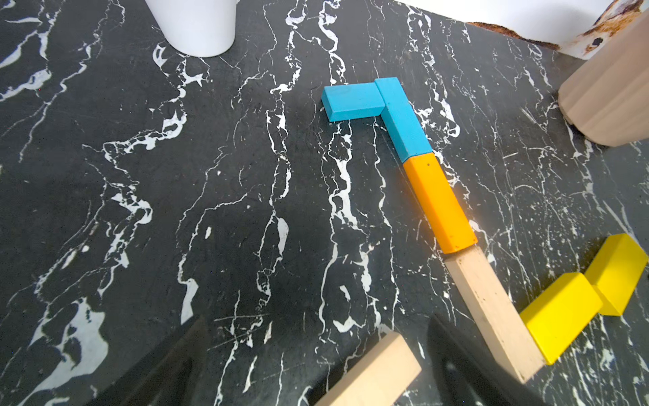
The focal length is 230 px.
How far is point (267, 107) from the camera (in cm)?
21.7
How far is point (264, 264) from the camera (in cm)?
16.8
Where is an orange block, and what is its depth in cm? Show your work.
Pixel: (445, 215)
Opposite edges: (423, 210), (454, 194)
Size in pixels = sqrt((454 - 423)**2 + (210 - 194)**2) = 35 px
Real size ~ 3.0 cm
Distance from the camera = focal length * real size / size in pixels = 230 * 3.0 / 35 = 19.7 cm
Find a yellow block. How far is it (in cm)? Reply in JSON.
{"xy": [555, 317], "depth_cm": 18.4}
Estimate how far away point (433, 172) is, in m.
0.211
